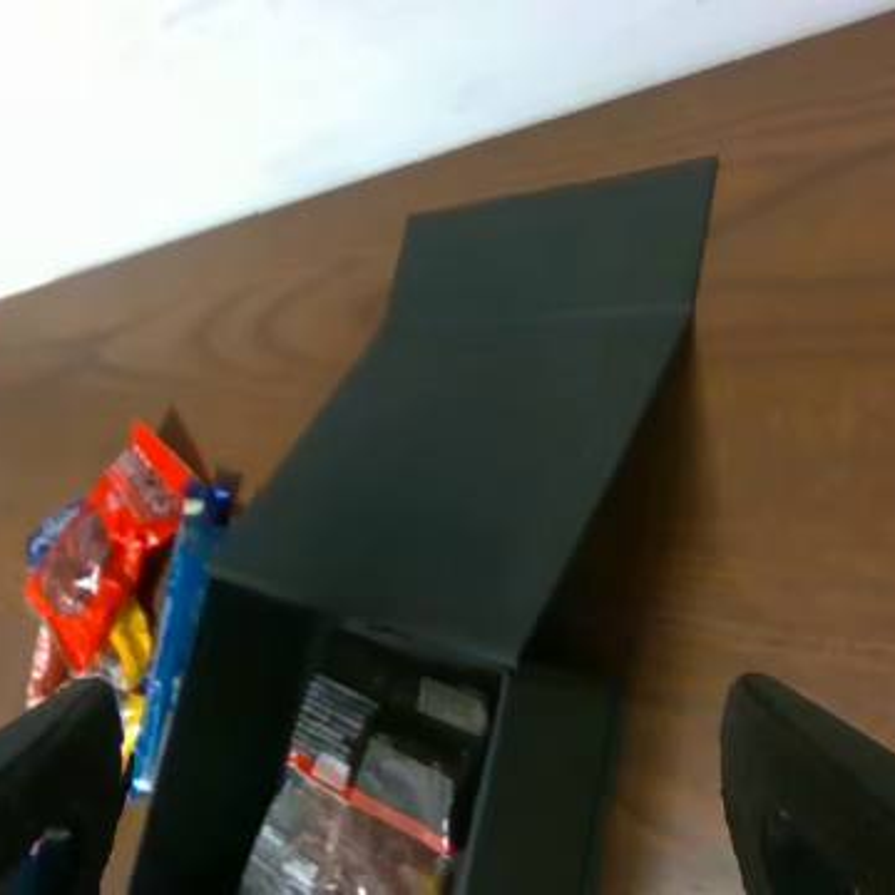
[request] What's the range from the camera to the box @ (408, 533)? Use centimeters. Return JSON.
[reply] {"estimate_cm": 35.3}
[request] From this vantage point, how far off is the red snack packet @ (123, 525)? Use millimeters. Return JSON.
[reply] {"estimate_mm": 576}
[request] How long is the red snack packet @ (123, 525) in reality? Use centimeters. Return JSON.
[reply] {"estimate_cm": 15.8}
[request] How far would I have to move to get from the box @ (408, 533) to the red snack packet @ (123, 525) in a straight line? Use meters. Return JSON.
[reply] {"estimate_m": 0.303}
